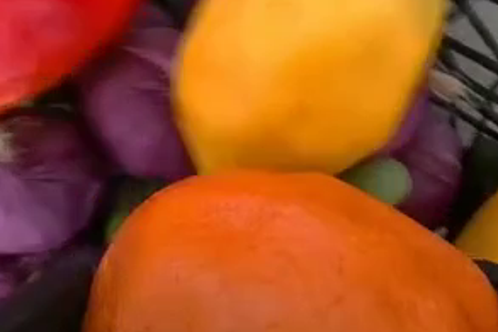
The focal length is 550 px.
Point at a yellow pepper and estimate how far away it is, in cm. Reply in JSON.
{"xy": [308, 21], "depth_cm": 11.1}
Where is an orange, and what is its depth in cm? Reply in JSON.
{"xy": [299, 327], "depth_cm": 7.6}
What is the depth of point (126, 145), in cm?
15.6
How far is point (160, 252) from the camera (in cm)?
8.3
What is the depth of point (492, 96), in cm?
18.4
